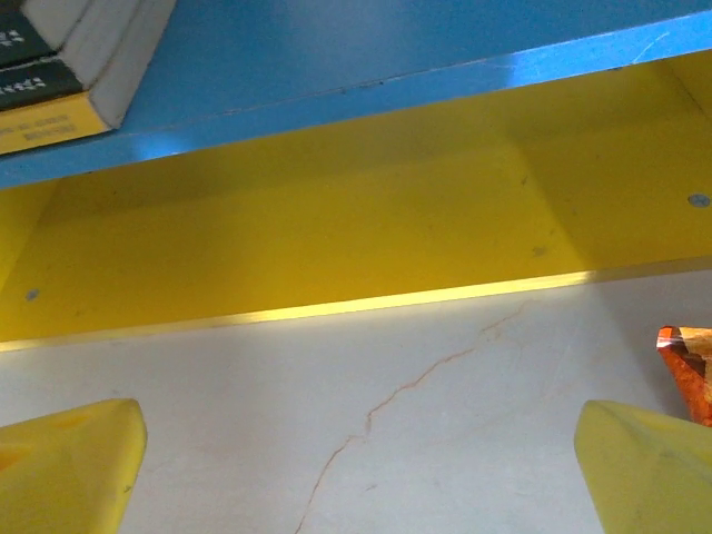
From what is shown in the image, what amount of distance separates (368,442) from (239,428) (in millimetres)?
70

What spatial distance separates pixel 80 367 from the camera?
0.906ft

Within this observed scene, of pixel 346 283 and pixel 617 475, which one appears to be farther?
pixel 346 283

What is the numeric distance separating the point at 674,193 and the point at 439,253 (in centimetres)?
13.2

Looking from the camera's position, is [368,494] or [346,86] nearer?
[346,86]

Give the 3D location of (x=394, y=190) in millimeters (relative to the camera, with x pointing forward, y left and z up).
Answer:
(286, -26, 50)

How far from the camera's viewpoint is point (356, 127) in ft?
1.09

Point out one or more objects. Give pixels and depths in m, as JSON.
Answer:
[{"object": "orange snack packet", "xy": [690, 373], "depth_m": 0.170}]

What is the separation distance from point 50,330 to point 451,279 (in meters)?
0.26

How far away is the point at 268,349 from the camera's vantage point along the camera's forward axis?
0.25 meters

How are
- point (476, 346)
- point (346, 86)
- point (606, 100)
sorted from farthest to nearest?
1. point (606, 100)
2. point (476, 346)
3. point (346, 86)

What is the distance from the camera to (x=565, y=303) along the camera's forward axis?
0.746ft

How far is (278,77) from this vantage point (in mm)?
144

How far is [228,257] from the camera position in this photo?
0.29 metres

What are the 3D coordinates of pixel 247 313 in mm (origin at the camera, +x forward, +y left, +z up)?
(259, 63, -27)

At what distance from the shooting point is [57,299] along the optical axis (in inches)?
11.82

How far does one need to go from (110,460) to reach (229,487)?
0.15m

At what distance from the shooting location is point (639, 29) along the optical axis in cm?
12.1
